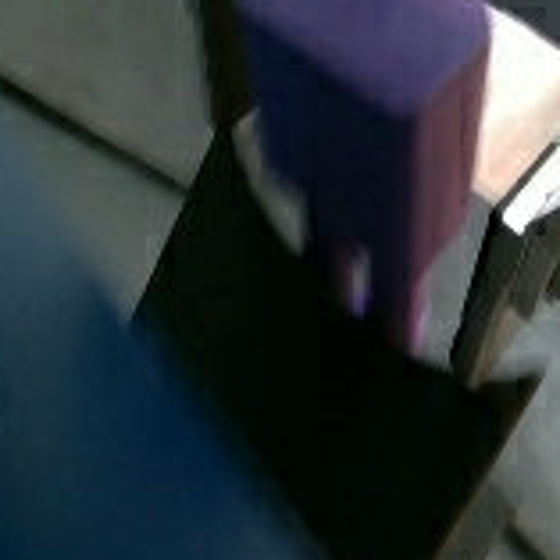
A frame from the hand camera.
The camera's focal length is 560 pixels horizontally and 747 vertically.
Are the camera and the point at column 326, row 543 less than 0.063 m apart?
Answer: No.
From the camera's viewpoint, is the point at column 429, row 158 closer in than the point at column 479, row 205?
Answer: Yes.
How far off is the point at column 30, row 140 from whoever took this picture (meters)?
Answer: 0.315 m.
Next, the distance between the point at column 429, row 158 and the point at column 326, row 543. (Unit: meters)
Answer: 0.085 m.
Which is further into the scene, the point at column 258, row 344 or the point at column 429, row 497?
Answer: The point at column 258, row 344.
